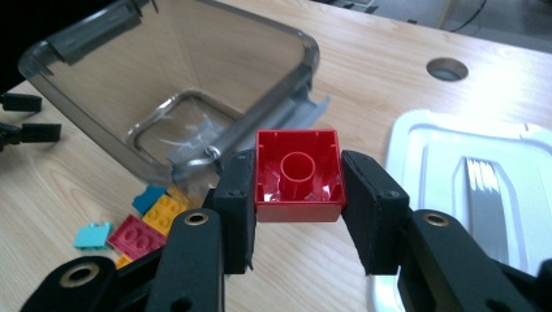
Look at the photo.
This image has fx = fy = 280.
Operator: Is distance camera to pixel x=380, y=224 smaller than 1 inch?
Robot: No
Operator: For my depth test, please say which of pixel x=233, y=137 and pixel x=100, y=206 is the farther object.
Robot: Pixel x=100, y=206
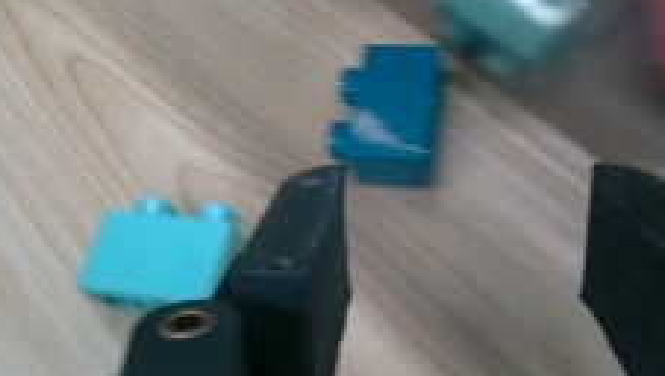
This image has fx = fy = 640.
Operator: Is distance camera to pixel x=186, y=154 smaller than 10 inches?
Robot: Yes
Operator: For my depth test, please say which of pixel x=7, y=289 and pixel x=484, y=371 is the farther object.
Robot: Pixel x=7, y=289
